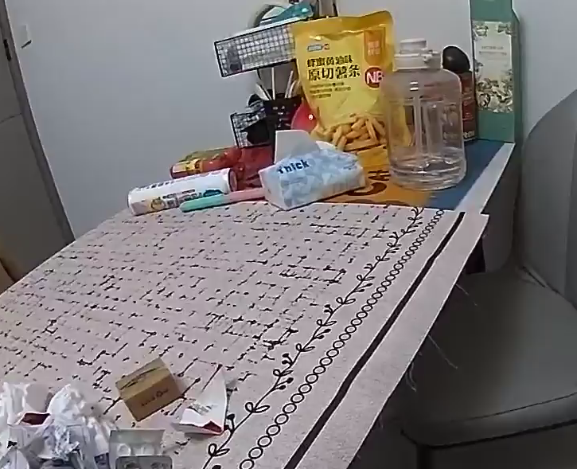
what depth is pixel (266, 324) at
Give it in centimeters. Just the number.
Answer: 46.3
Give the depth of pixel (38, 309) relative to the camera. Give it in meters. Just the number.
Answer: 0.631
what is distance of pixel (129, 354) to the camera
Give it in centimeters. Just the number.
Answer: 46.8
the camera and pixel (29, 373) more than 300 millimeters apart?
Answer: Yes.
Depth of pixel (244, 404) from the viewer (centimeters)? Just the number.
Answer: 36.4
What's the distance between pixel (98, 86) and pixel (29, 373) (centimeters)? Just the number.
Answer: 140.8
